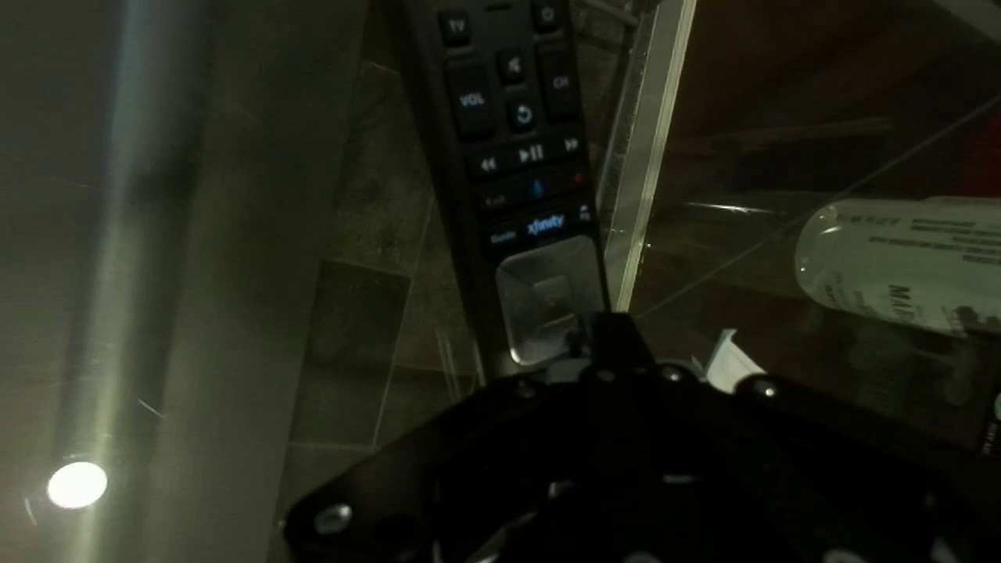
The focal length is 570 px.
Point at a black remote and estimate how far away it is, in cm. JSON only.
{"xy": [485, 49], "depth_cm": 14.9}
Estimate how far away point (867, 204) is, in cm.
23.3
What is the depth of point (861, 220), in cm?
22.5
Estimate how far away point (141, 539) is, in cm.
17.0
